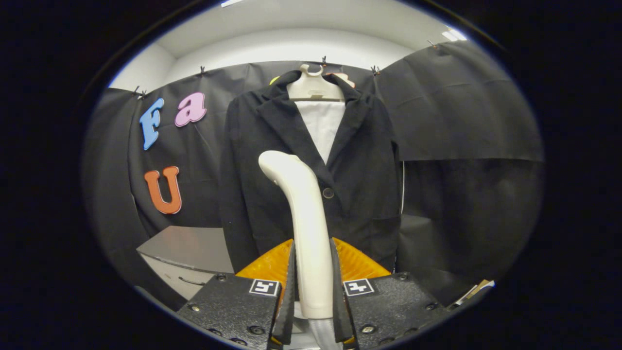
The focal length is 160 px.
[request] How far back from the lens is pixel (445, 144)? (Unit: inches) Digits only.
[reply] 19.1
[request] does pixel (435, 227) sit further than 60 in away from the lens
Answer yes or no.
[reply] no
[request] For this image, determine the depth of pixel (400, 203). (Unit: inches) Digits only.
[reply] 13.5
